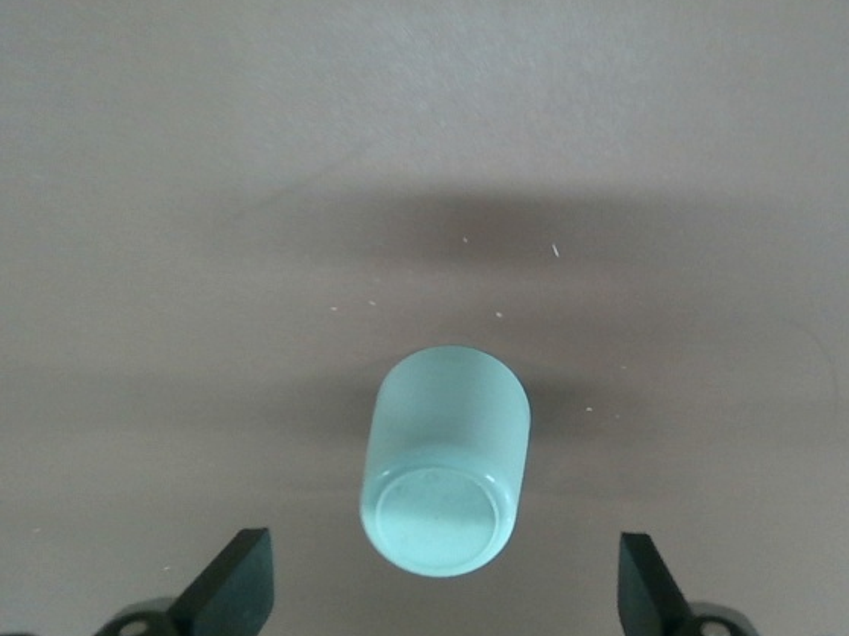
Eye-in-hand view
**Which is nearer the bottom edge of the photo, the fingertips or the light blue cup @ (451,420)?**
the fingertips

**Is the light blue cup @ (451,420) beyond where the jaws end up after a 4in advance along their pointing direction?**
no

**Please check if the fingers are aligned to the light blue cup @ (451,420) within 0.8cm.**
no

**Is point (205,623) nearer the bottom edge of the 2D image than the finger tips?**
yes

